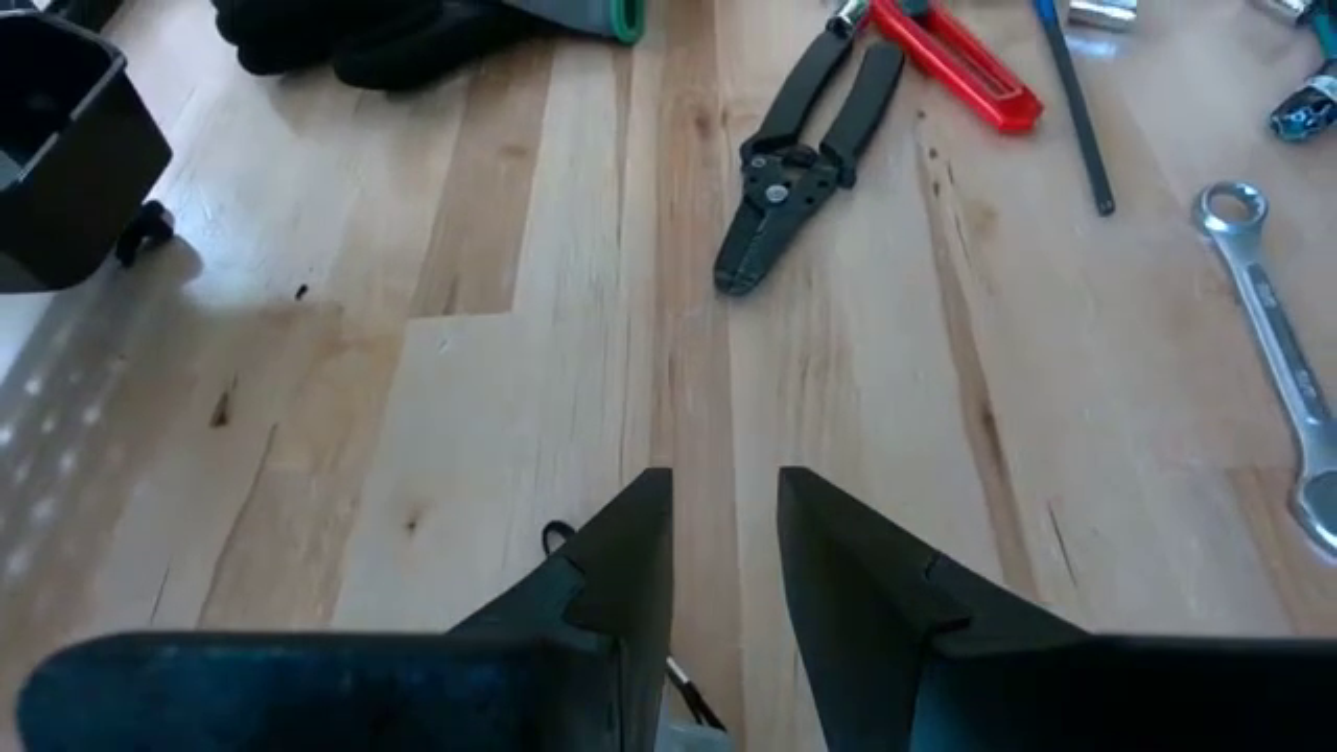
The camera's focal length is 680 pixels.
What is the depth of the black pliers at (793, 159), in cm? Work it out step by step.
Actual size ≈ 4.3 cm
Opposite edges: (755, 134), (835, 187)
Size in the image = √((835 - 755)² + (187 - 134)²) = 96 px
Distance from the camera = focal length · actual size / size in the image = 680 · 4.3 / 96 = 30.5 cm
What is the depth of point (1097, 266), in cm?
25.0
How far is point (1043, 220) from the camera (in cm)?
26.4
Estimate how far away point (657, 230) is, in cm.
28.6
